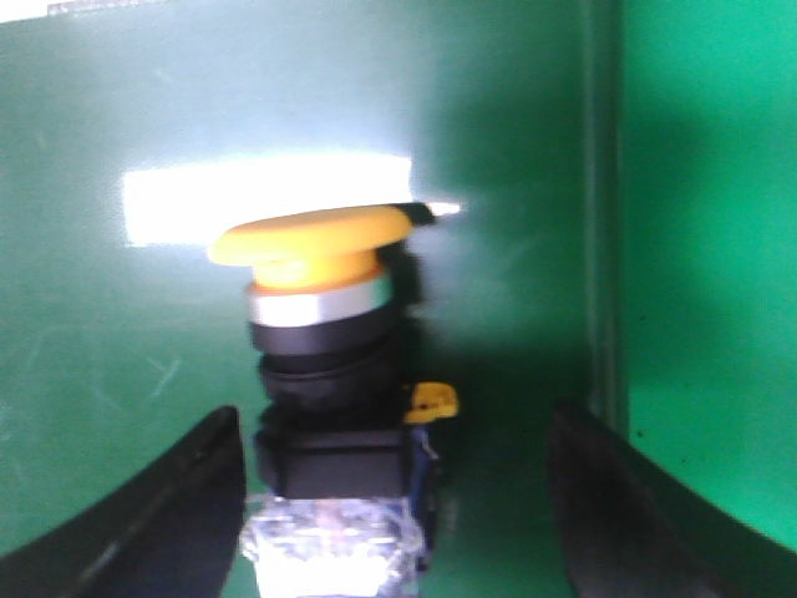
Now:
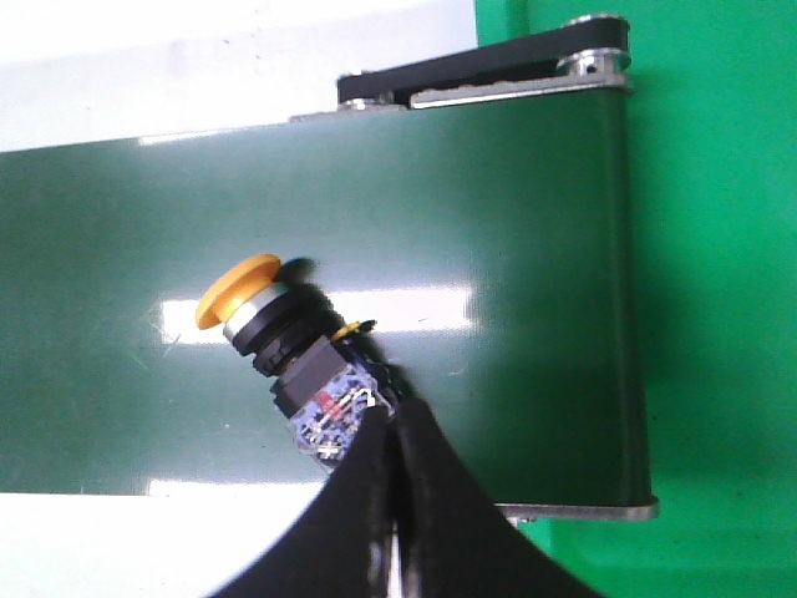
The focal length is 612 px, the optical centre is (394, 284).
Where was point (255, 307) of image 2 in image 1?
moved
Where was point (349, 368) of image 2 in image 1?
moved
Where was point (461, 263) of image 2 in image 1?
hidden
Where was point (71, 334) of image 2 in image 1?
out of view
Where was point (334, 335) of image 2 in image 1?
moved
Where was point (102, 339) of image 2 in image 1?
out of view
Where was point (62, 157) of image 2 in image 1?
out of view
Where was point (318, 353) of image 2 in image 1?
moved
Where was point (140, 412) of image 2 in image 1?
out of view
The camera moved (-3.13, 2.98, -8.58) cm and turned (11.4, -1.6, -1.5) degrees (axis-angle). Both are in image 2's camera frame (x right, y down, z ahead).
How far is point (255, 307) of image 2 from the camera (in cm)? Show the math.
Match in image 1: it moved, so can't triangulate
Depth ≈ 21.8 cm
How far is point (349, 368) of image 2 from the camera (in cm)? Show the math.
Match in image 1: it moved, so can't triangulate
Depth ≈ 21.7 cm
